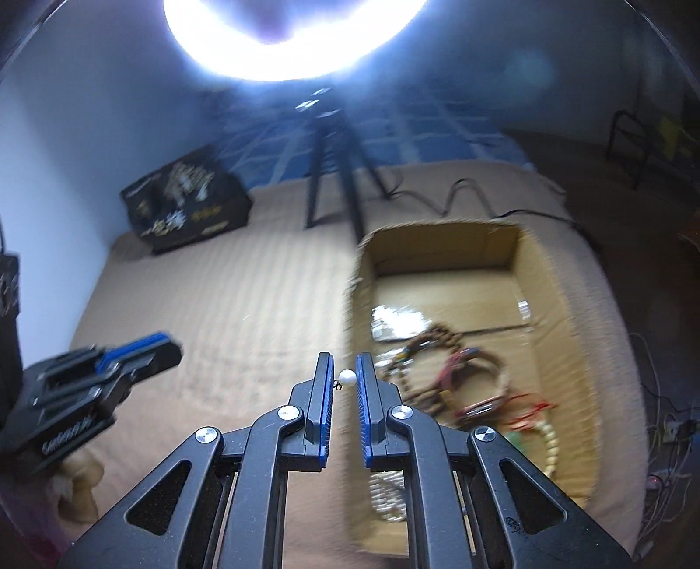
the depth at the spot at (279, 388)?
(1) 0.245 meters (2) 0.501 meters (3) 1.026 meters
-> (1)
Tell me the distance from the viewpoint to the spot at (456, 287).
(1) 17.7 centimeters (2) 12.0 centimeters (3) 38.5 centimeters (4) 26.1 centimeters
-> (4)
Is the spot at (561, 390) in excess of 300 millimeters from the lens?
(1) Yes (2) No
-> (2)
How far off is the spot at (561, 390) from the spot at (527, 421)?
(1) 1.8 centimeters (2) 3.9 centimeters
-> (2)
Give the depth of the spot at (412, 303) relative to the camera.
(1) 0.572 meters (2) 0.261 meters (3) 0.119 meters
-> (2)
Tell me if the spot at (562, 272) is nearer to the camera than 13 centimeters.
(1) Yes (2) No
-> (2)
